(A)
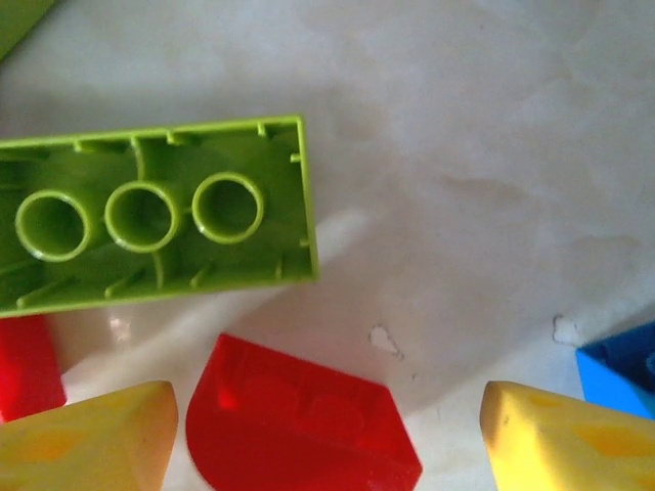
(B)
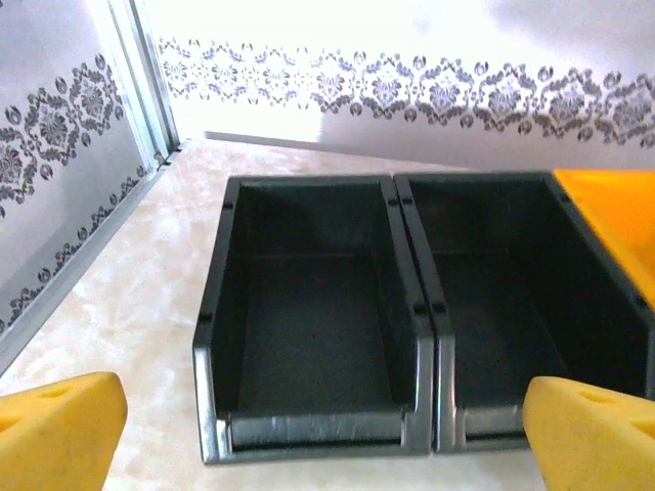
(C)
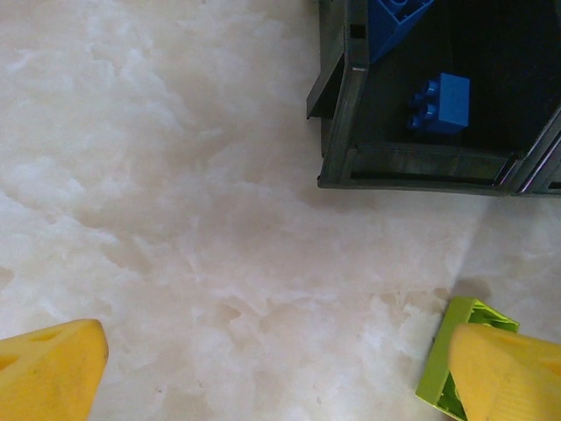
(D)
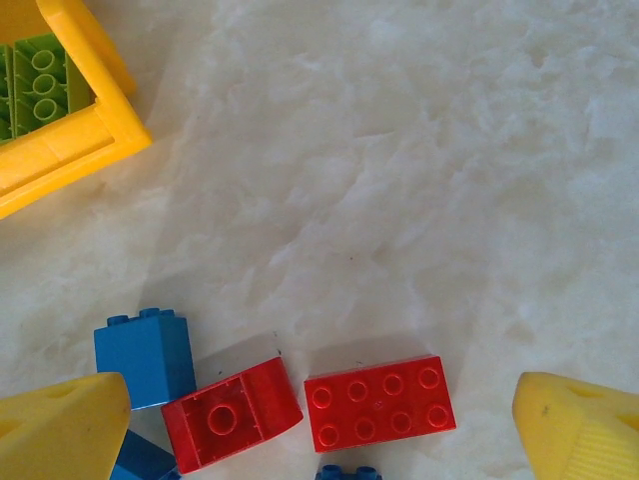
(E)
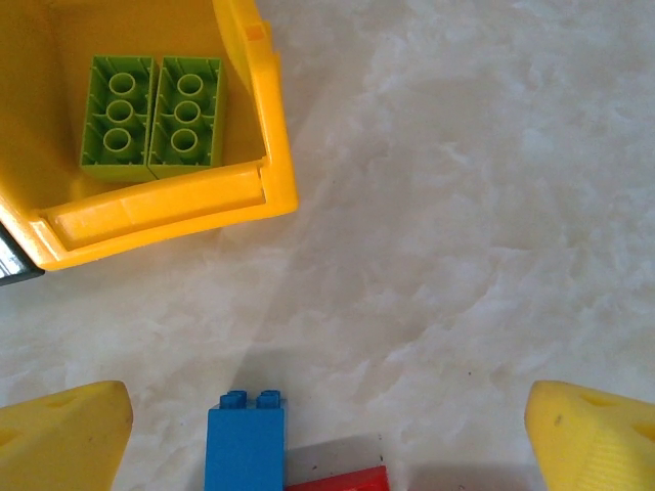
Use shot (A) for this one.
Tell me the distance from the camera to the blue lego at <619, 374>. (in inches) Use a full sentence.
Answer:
The camera's distance to the blue lego at <619, 374> comes out to 3.9 inches.
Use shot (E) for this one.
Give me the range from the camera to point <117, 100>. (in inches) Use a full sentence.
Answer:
From where the picture was taken, point <117, 100> is about 8.0 inches away.
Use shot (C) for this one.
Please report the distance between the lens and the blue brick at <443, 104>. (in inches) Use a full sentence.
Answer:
Along the camera's viewing axis, the blue brick at <443, 104> is 8.0 inches out.
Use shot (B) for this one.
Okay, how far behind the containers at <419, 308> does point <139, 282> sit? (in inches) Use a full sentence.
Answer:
The depth offset of point <139, 282> relative to the containers at <419, 308> is 4.4 inches.
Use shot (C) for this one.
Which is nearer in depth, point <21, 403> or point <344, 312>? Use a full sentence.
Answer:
From the camera's viewpoint, the closer of point <21, 403> and point <344, 312> is point <21, 403>.
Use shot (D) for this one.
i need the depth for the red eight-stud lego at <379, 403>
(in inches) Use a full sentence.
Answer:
The camera's distance to the red eight-stud lego at <379, 403> comes out to 6.8 inches.
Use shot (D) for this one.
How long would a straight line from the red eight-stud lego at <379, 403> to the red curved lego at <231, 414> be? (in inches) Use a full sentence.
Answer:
The vector from the red eight-stud lego at <379, 403> to the red curved lego at <231, 414> has a length of 2.7 inches.
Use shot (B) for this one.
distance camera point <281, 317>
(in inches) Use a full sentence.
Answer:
In camera coordinates, point <281, 317> has a depth of 11.9 inches.
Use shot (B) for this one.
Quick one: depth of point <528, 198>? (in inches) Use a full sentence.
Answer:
The camera is separated from point <528, 198> by 12.0 inches.
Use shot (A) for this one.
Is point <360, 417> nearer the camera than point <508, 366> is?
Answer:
yes
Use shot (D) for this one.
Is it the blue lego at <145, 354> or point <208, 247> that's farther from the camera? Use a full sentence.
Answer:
In terms of distance to the camera, between the blue lego at <145, 354> and point <208, 247> the larger belongs to point <208, 247>.
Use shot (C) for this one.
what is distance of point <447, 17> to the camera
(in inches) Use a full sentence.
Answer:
The camera sees point <447, 17> at a depth of 10.0 inches.
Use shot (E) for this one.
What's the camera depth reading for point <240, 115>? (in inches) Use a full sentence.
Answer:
From the lens, point <240, 115> is about 9.0 inches away.
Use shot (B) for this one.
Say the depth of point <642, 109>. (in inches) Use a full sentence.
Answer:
Along the camera's viewing axis, point <642, 109> is 15.0 inches out.
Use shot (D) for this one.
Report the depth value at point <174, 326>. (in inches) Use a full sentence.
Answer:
Relative to the camera, point <174, 326> sits at a depth of 7.6 inches.
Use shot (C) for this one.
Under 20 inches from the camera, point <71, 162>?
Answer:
yes
